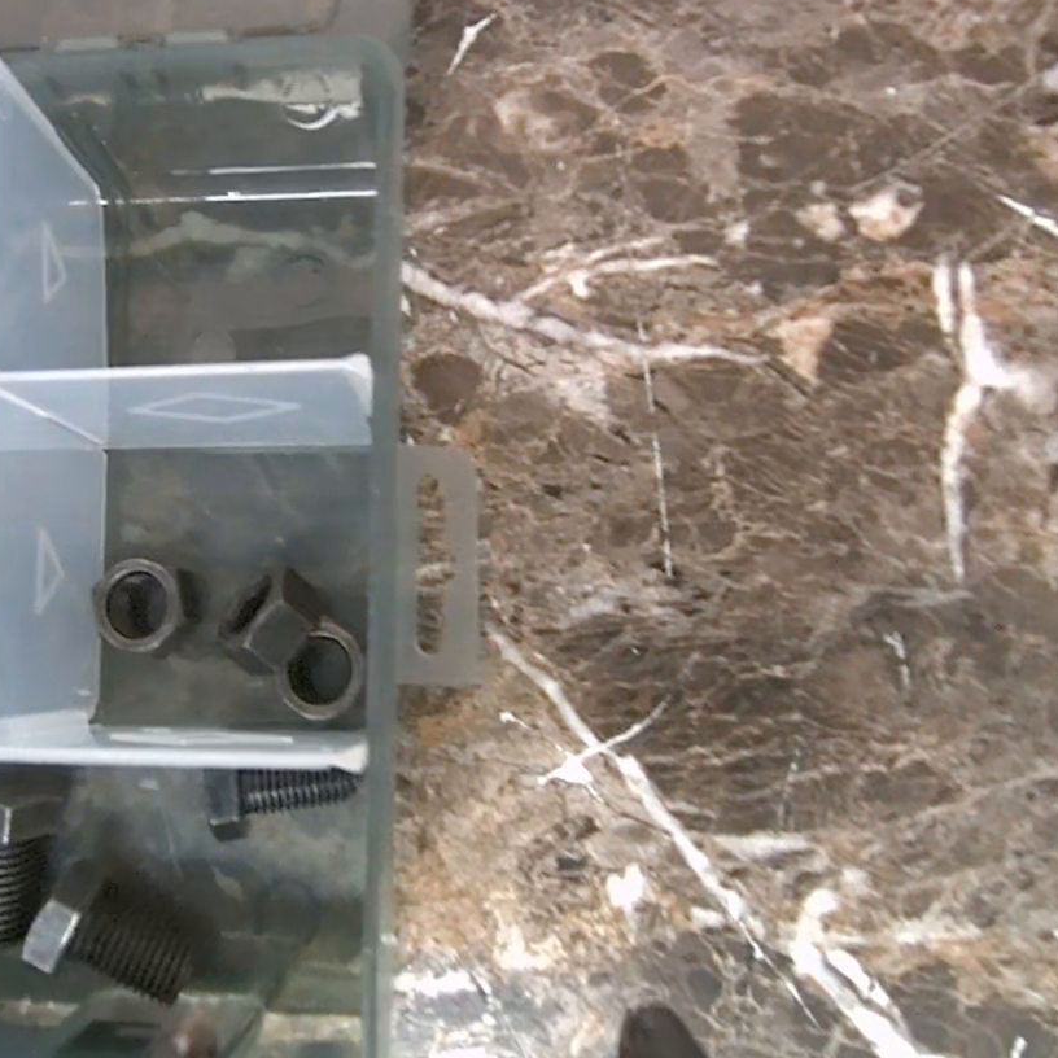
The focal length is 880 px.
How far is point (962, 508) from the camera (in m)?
0.200
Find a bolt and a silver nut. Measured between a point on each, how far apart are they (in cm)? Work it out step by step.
Bolt: at (90, 923), depth ≈ 18.6 cm
Silver nut: at (280, 611), depth ≈ 19.3 cm
Gap in the image plane ≈ 7.3 cm
Depth gap = 19.3 - 18.6 = 0.7 cm
Distance = √(gap in the image plane² + depth gap²) = √(7.3² + 0.7²) = 7.3 cm
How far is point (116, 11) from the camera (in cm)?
23.3
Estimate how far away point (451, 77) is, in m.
0.223
